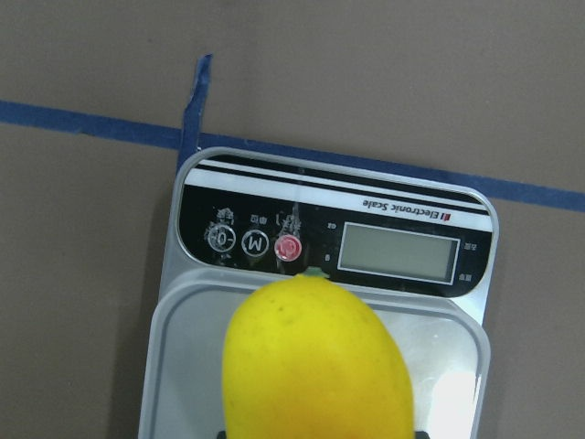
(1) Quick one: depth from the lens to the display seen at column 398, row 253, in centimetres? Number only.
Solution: 19.7
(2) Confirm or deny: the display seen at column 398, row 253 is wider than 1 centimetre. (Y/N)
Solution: Y
